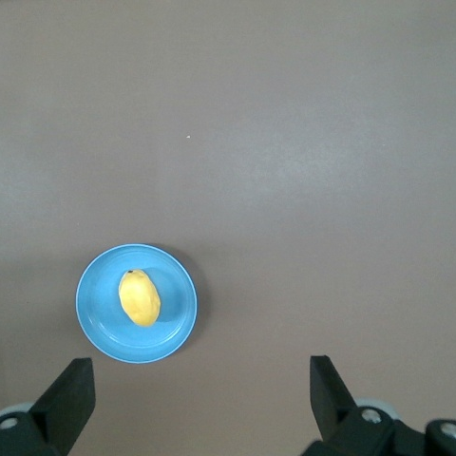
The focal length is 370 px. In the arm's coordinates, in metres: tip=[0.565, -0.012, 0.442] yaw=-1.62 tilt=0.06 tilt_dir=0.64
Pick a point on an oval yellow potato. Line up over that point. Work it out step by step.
Oval yellow potato: at (141, 301)
Spot straight below the gripper: (228, 248)
Error right in the picture: about -0.130 m
Error up in the picture: about -0.070 m
Picture right, in the arm's axes = (cos(yaw), sin(yaw)) = (cos(-1.62), sin(-1.62)) = (-0.049, -0.999)
Picture up, in the arm's axes = (-sin(yaw), cos(yaw)) = (0.999, -0.049)
Move = error right * picture right + error up * picture up = -0.130 * (-0.049, -0.999) + (-0.070) * (0.999, -0.049) = (-0.064, 0.133) m
Goal = tip + move = (0.565, -0.012) + (-0.064, 0.133) = (0.501, 0.121) m
Distance to move = sqrt((-0.064)^2 + 0.133^2) = 0.148 m
Lined up before moving (within 0.02 m)? 0.148 >= 0.02, so no
